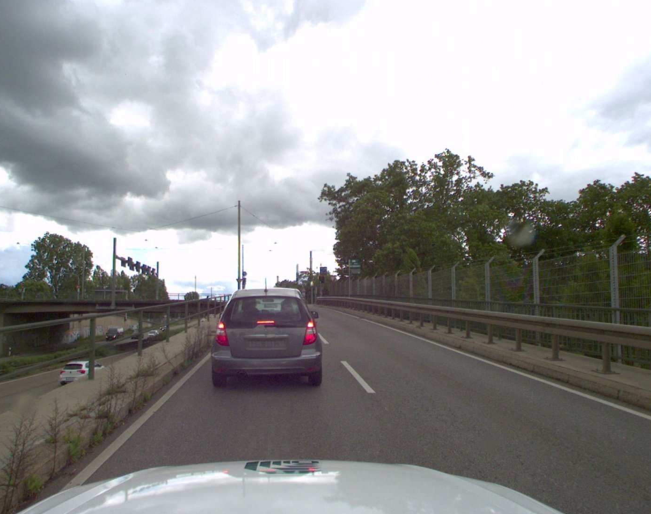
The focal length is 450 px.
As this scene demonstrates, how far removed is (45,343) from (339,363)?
70.6 metres

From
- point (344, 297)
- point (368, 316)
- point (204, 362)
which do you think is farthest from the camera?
point (344, 297)

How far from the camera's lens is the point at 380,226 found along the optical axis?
38831 mm

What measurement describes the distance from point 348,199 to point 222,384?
40785 mm

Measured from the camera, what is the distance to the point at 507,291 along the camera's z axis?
12.9 m

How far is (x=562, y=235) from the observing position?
58049 mm

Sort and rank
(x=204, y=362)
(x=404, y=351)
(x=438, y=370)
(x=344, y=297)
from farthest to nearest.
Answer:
(x=344, y=297) > (x=404, y=351) > (x=204, y=362) > (x=438, y=370)

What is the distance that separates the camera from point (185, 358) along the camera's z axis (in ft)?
29.5

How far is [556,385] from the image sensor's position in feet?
24.2

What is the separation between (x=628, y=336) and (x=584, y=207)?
70319mm

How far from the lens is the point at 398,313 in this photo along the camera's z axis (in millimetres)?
22473

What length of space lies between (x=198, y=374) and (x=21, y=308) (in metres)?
58.1

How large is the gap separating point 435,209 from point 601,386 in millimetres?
33194

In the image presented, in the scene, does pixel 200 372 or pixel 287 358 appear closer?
pixel 287 358

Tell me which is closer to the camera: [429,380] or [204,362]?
[429,380]

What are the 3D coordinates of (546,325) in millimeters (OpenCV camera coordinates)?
(4258, 1343, 9342)

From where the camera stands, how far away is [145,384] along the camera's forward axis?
591 centimetres

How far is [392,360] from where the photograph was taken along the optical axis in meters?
9.73

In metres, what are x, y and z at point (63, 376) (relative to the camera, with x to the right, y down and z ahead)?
(-15.49, 6.95, 24.89)

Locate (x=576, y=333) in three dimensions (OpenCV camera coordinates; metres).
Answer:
(4.30, 1.34, 8.35)

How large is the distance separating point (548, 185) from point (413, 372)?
60804 mm

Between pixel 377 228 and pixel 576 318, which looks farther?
pixel 377 228

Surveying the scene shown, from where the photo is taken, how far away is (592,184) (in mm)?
68005
